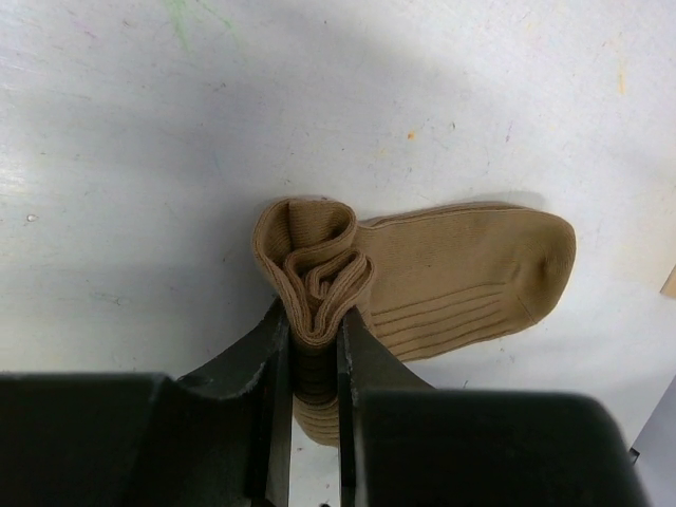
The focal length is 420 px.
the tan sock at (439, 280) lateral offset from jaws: right by 5.5 cm
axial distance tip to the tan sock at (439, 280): 3.6 cm
